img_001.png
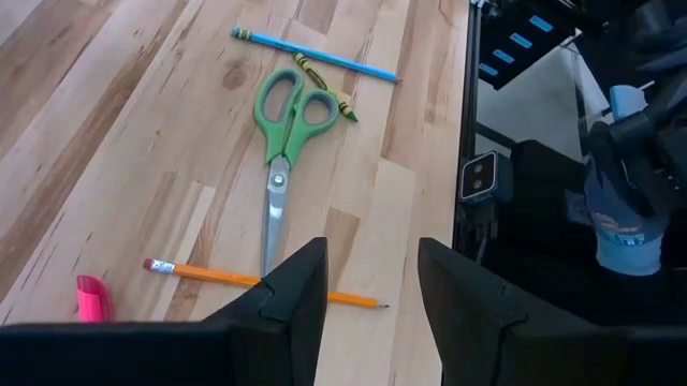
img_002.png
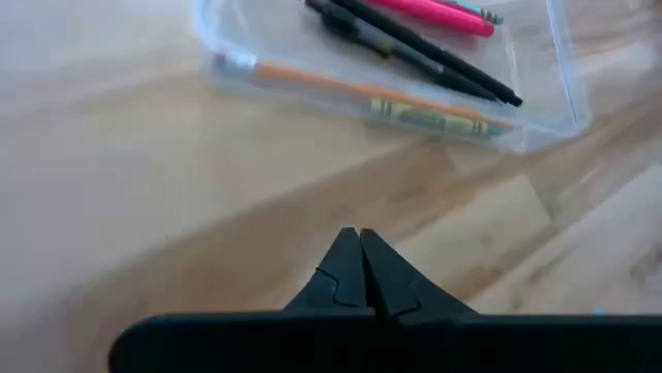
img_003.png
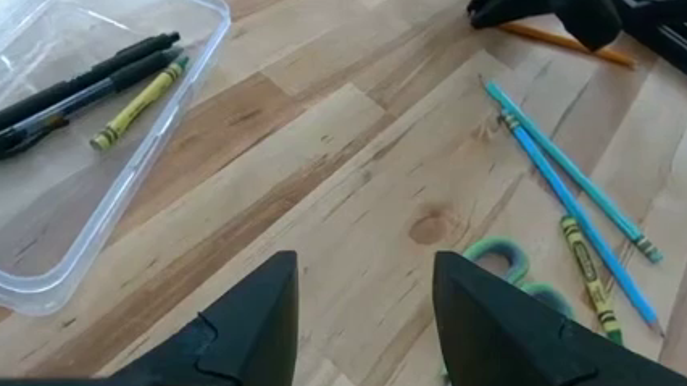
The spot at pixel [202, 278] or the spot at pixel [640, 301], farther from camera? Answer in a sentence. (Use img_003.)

That would be the spot at pixel [640, 301].

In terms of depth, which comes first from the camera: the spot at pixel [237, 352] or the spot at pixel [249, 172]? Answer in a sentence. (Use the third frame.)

The nearer one is the spot at pixel [237, 352].

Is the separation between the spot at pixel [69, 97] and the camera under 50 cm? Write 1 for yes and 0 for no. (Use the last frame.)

1

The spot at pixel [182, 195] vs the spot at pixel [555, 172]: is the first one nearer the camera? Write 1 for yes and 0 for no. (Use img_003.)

1

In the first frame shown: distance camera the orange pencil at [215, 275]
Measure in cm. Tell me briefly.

Approximately 25.1 cm.

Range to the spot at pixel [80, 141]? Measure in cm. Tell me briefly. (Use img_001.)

About 25.0 cm from the camera.

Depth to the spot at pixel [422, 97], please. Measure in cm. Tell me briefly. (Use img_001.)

40.5 cm from the camera.

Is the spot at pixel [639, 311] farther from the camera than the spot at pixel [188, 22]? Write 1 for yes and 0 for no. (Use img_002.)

1

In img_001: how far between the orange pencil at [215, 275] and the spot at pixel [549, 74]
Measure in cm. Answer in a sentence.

I get 259.2 cm.

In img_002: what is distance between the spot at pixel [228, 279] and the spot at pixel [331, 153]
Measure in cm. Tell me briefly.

7.6 cm

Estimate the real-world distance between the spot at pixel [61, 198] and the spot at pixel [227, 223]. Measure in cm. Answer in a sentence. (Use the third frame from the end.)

My estimate is 11.0 cm.

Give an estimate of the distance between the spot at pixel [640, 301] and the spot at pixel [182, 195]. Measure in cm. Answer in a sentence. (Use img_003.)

That's roughly 29.2 cm.

